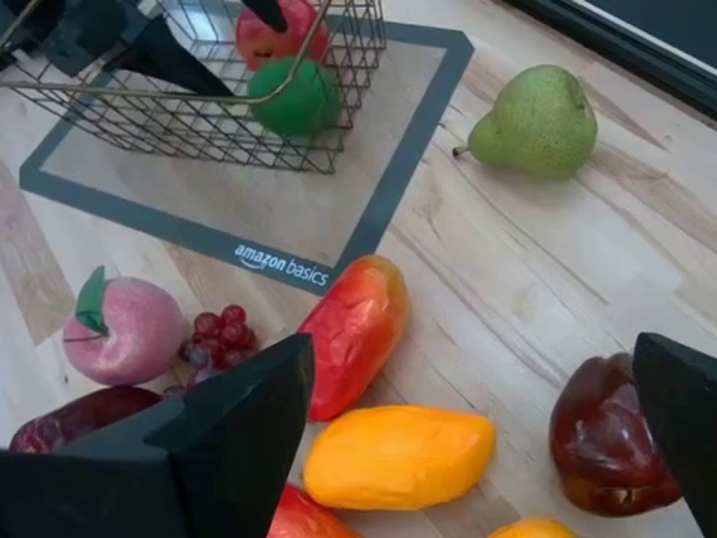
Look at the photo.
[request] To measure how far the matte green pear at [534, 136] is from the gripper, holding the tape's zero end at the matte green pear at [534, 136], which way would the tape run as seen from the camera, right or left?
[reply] left
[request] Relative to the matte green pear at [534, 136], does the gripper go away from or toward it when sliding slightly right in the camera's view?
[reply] toward
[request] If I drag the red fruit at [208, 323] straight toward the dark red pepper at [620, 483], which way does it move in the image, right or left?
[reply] right
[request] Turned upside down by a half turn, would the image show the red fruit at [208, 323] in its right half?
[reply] yes
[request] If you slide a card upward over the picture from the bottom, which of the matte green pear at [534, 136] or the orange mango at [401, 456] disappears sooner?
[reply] the orange mango
